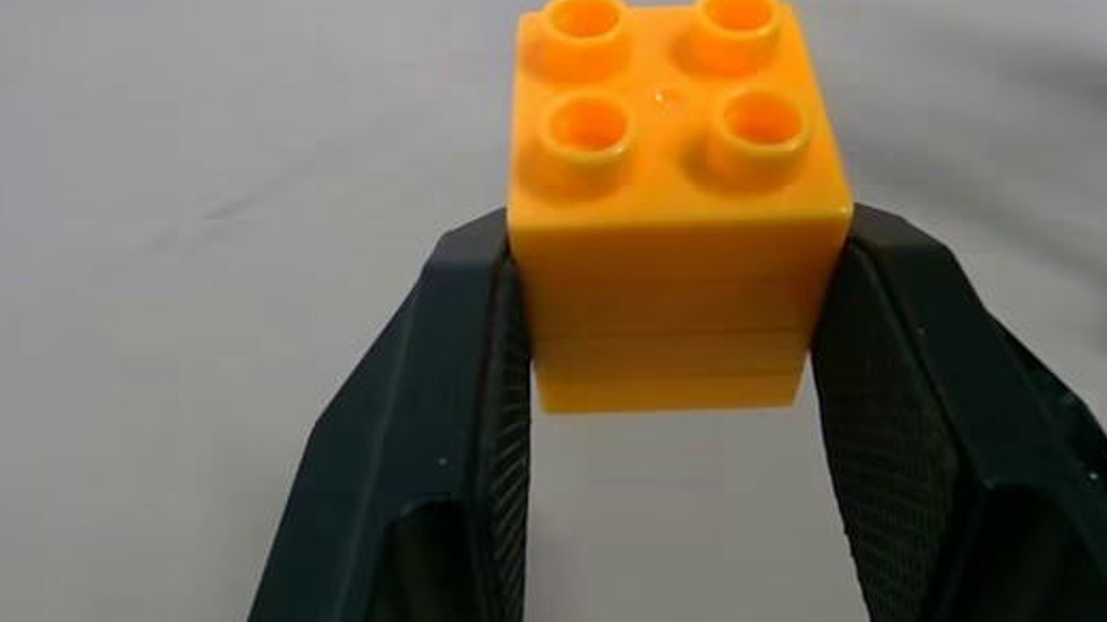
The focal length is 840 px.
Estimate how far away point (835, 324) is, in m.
0.083
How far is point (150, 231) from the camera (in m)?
0.257
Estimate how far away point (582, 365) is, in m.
0.093
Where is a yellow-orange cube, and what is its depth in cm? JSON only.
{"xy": [680, 201], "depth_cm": 7.8}
